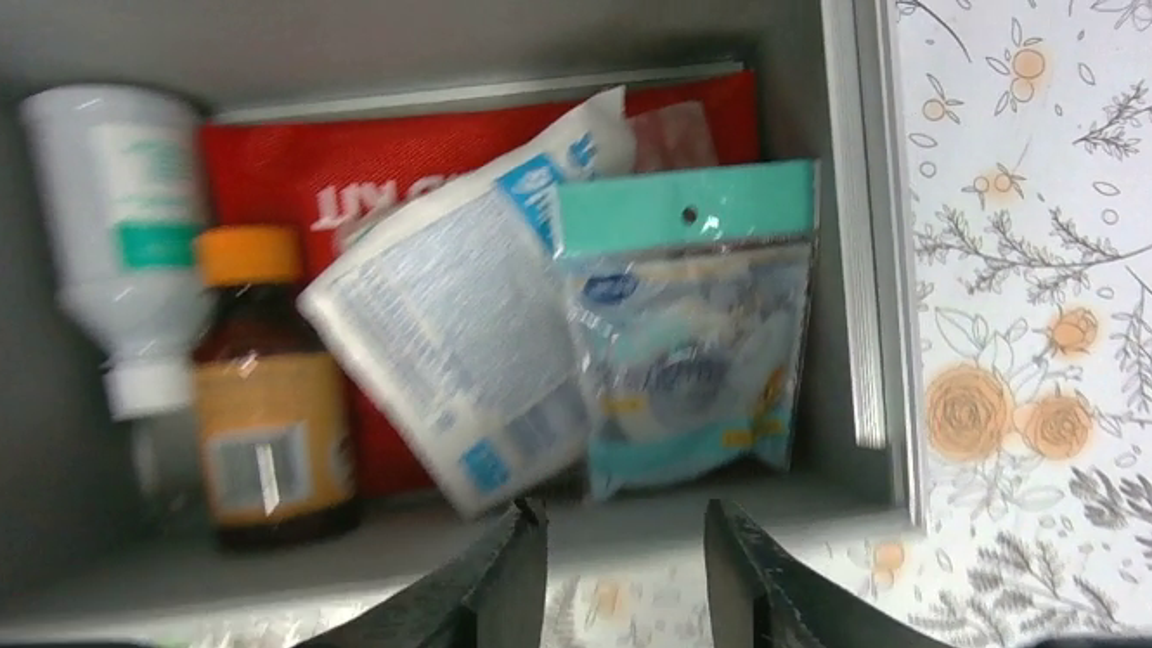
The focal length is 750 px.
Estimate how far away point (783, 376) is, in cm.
23.1
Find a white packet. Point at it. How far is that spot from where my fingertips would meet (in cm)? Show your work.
Where the fingertips would meet: pixel (624, 516), depth ≈ 14.9 cm
White packet: pixel (430, 307), depth ≈ 21.3 cm
Ahead = object depth - fingertip depth = 21.3 - 14.9 = 6.4 cm
Right of the fingertips ≈ -5.6 cm
Down from the fingertips ≈ -5.1 cm
Distance = √(ahead² + right² + down²) = √(6.4² + (-5.6)² + (-5.1)²) = 9.9 cm
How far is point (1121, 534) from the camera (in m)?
0.316
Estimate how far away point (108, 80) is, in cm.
22.6
